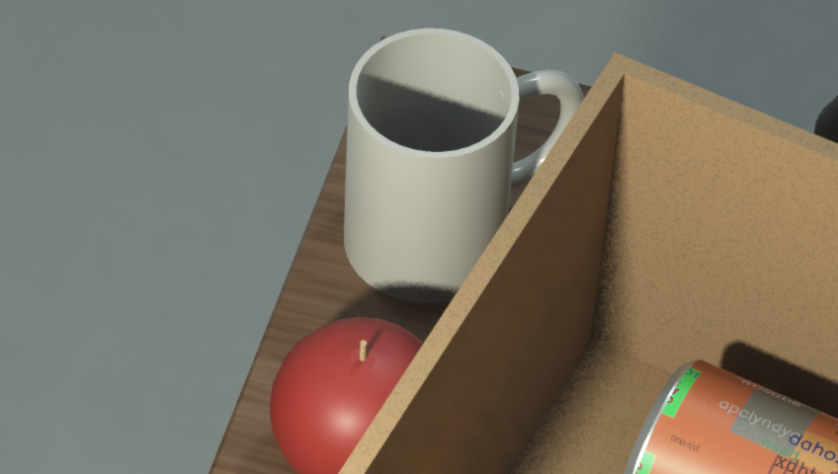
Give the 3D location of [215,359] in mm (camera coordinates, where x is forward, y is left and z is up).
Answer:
(2497, 144, -87)

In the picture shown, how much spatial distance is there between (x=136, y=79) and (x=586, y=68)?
34.1 centimetres

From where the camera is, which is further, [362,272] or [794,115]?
[794,115]

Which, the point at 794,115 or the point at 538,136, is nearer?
the point at 538,136

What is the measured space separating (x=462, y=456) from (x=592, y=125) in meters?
0.135

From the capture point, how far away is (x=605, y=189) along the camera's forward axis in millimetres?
1373

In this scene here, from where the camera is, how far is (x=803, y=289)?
1.366m

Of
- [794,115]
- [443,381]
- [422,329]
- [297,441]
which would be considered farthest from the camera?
[794,115]

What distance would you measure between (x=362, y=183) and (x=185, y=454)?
1041 millimetres

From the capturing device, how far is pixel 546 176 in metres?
1.293

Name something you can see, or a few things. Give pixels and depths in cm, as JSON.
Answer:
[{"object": "mug", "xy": [435, 197], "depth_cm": 141.2}]

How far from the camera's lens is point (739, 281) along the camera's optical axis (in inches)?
54.42

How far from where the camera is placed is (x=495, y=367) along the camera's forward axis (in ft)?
4.343

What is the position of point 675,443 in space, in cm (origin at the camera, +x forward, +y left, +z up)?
(134.0, -9.8, -7.9)

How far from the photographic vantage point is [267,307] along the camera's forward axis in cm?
252.7

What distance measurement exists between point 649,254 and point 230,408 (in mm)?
1103

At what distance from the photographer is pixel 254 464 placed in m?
1.414

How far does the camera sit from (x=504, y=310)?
130.0cm
